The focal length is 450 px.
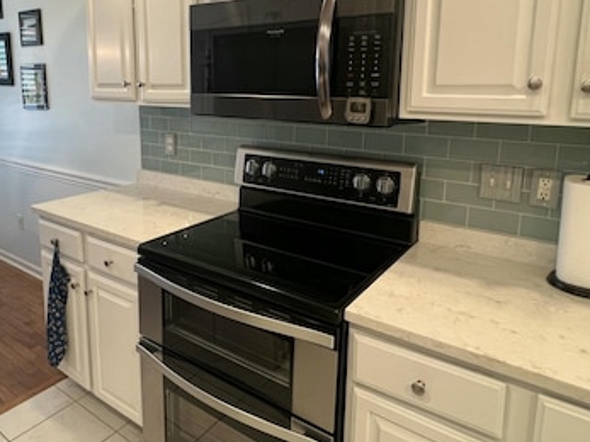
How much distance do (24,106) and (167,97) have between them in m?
1.98

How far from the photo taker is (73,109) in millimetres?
2785

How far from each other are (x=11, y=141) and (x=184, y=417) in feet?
9.29

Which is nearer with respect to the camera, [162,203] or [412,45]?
[412,45]

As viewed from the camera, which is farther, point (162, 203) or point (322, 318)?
point (162, 203)

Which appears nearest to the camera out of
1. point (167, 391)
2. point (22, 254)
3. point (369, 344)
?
point (369, 344)

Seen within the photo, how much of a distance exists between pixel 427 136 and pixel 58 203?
1.70m

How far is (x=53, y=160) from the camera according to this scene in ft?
9.99

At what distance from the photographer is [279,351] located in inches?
55.1

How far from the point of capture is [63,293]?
2.04 m

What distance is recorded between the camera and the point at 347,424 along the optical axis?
4.42ft

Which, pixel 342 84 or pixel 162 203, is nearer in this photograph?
pixel 342 84

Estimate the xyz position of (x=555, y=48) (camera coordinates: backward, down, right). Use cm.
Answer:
(-116, -44, 64)

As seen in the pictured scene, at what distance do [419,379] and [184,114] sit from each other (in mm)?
1630

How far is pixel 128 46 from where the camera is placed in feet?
6.18

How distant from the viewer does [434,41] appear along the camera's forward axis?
1.28m

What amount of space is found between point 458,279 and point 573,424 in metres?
0.45

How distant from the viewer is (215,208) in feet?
6.85

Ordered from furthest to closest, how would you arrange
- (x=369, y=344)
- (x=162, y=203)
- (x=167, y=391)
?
(x=162, y=203)
(x=167, y=391)
(x=369, y=344)

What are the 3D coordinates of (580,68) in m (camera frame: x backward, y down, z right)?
(-1.15, -0.38, 0.68)

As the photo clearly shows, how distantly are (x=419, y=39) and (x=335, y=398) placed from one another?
1.02m

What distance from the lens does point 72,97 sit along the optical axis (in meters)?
2.76

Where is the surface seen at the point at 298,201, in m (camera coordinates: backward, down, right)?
(-1.87, -0.09, 0.00)
